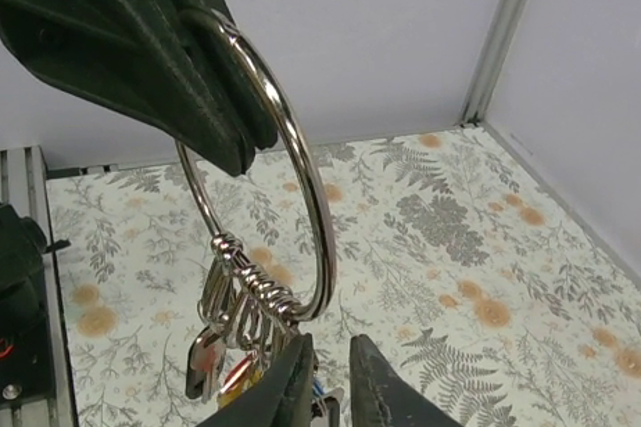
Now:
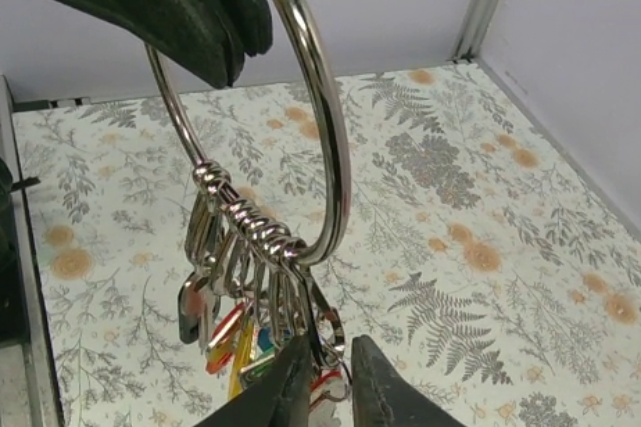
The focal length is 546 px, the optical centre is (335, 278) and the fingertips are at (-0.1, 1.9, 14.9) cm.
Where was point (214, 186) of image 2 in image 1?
[229, 253]
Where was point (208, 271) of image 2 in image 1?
[221, 327]
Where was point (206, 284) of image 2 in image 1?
[218, 339]
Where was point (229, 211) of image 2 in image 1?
[241, 274]
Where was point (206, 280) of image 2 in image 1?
[217, 336]
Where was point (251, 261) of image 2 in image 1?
[260, 317]
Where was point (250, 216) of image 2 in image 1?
[258, 279]
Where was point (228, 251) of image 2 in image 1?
[239, 309]
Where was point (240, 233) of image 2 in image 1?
[250, 293]
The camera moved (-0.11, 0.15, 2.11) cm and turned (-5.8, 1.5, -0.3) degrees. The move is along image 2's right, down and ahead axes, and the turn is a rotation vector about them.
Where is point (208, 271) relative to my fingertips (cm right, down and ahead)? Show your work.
Same point in image 1: (221, 327)
Lens distortion: too large to triangulate
Depth ~ 16.9 cm
Right of the camera = (x - centre x) * depth / focal length = (208 - 335) * 16.9 / 546 = -3.9 cm
Down from the camera = (y - centre y) * depth / focal length = (271 - 278) * 16.9 / 546 = -0.2 cm
Offset = (right, down, depth) - fingertips = (-3.9, -0.2, 16.9) - (-0.1, 1.9, 14.9) = (-3.8, -2.1, 2.0) cm
If I closed now, would that point be between the fingertips? no
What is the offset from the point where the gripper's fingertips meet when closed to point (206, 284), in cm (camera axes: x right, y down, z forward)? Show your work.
Same point in image 1: (218, 339)
Lens distortion: small
Without the rotation = (218, 339) rotated by (5.8, -1.5, 0.3) degrees = (204, 283)
Parallax in x = 204 - 206 = -2 px, too small to triangulate
Depth ~ 17.4 cm
Right of the camera = (x - centre x) * depth / focal length = (206 - 335) * 17.4 / 546 = -4.1 cm
Down from the camera = (y - centre y) * depth / focal length = (284 - 278) * 17.4 / 546 = 0.2 cm
Offset = (right, down, depth) - fingertips = (-4.1, 0.2, 17.4) - (-0.1, 1.9, 14.9) = (-4.0, -1.7, 2.5) cm
If I closed now, would that point be between the fingertips? no
